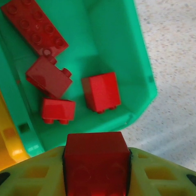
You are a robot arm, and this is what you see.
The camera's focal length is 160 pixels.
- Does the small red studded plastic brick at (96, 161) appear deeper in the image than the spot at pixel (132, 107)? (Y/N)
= N
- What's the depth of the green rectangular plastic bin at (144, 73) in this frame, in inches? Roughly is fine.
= 6
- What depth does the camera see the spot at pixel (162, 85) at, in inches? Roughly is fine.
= 10
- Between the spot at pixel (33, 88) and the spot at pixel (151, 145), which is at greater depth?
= spot at pixel (151, 145)
